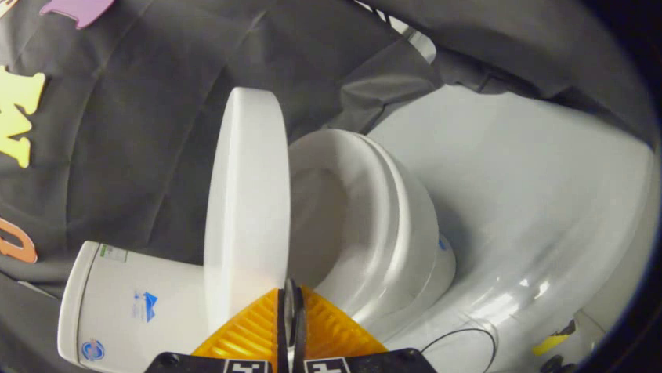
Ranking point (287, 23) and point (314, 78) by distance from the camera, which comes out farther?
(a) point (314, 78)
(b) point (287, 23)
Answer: a
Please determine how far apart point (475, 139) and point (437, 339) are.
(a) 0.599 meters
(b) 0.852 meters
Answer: a
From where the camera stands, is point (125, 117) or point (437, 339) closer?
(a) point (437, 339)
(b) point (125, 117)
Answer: a
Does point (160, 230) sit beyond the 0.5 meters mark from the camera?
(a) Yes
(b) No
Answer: a
